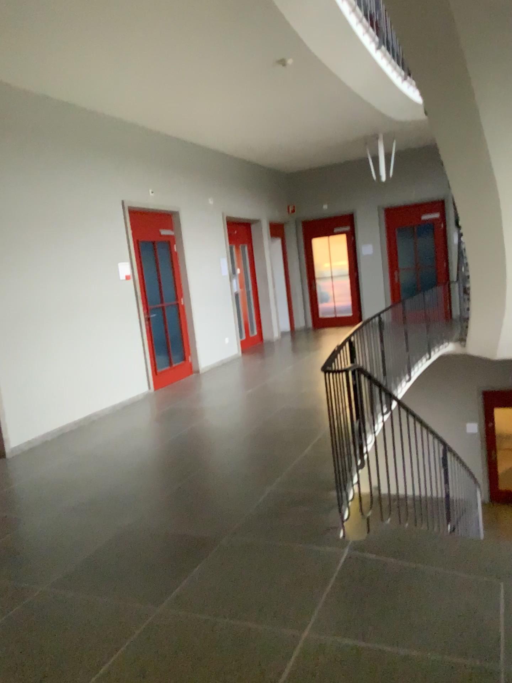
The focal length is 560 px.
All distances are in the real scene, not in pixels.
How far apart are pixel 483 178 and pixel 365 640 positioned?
3497 mm

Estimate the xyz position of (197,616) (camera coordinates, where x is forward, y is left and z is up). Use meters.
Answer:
(2.38, 0.24, -1.20)

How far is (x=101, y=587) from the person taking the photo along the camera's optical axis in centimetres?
269

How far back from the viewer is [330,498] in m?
3.49

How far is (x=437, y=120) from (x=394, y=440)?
234 cm

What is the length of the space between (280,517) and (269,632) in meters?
1.07

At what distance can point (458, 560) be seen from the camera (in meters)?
2.61

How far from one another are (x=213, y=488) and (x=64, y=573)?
120 centimetres

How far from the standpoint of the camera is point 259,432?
4992mm

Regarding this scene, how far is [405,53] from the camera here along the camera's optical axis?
3576 millimetres

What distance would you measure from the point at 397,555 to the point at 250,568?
0.72 metres

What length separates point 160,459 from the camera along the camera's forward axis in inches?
180

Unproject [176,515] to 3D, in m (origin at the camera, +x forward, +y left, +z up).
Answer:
(3.46, 0.49, -1.12)

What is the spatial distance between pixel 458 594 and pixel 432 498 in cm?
178

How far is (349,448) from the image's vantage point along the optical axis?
142 inches

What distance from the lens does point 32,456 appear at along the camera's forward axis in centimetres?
499

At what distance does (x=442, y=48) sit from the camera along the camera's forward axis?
344cm

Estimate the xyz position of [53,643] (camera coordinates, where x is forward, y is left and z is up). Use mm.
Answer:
(2312, 830, -1273)
